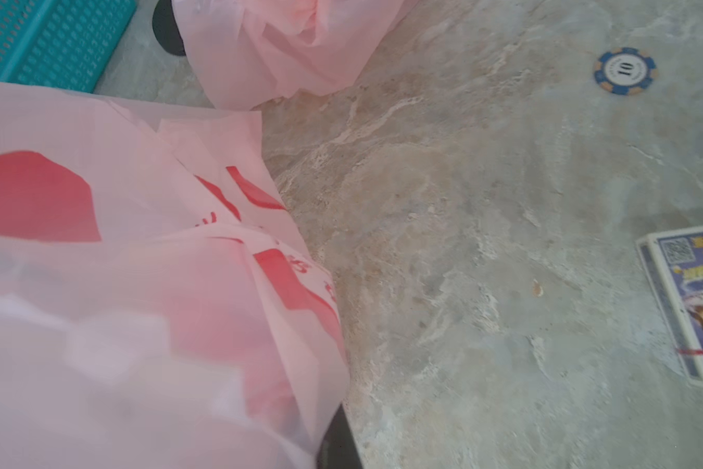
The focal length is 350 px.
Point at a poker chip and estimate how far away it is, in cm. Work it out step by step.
Position in the image: (625, 74)
Opposite edges: (625, 47), (625, 94)
Size in pixels = 94 - 47 = 47 px
True size ~ 4.1 cm
Depth = focal length * true size / size in pixels = 350 * 4.1 / 47 = 30.5 cm
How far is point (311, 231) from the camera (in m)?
0.33
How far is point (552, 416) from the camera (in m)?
0.24
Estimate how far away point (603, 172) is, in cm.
27.3
